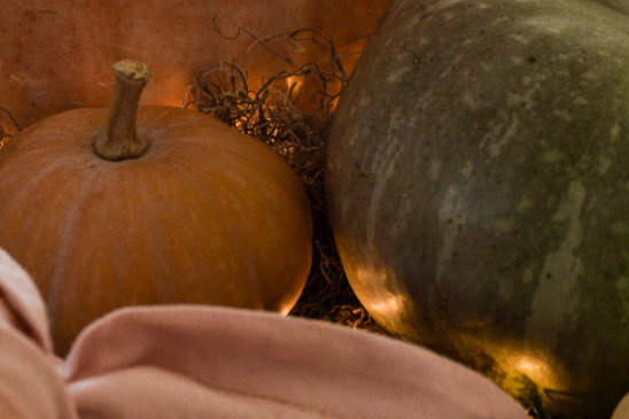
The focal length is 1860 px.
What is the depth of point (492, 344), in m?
0.639
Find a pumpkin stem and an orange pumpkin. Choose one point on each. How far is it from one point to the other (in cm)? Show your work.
Pumpkin stem: pixel (124, 115), depth ≈ 67.5 cm
Orange pumpkin: pixel (145, 211), depth ≈ 65.6 cm
Difference in the image plane ≈ 3.5 cm
Depth difference = 67.5 - 65.6 = 1.9 cm
Straight-line distance = sqrt(difference in the image plane^2 + depth difference^2) = sqrt(3.5^2 + 1.9^2) = 4.0 cm
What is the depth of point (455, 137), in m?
0.646
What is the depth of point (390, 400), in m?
0.562
